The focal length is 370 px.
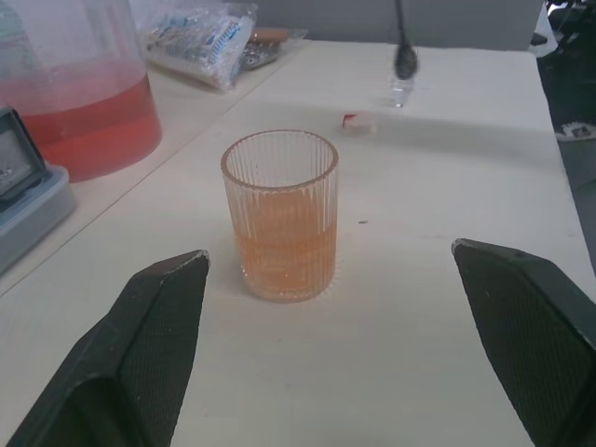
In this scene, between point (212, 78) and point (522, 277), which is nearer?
point (522, 277)

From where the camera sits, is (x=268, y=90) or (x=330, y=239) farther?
(x=268, y=90)

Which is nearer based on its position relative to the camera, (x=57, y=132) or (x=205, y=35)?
(x=57, y=132)

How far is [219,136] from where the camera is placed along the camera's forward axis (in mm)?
435

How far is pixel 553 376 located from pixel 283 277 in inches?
6.98

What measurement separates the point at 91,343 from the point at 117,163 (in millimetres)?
367

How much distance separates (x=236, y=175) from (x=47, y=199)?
7.42 inches

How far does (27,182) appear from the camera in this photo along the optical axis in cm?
30.8

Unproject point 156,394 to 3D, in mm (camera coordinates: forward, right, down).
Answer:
(66, -26, 31)

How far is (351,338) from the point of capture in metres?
0.219

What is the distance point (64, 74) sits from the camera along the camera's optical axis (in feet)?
1.049

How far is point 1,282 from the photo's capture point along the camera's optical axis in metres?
0.273

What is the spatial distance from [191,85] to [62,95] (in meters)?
0.256

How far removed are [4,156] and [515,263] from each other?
360 mm

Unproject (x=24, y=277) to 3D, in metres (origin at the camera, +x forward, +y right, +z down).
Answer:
(0.277, -0.210, 0.041)

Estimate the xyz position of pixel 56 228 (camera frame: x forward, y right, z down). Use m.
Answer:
(0.319, -0.213, 0.004)

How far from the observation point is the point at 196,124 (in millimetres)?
463

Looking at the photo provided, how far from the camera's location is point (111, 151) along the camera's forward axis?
14.65 inches

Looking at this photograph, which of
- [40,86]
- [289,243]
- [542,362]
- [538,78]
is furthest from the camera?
[538,78]

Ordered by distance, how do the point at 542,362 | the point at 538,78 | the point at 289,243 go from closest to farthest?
the point at 542,362, the point at 289,243, the point at 538,78

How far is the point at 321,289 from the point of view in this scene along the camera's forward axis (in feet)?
0.801

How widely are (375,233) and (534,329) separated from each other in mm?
222

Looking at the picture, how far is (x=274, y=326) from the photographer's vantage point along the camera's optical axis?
0.229m
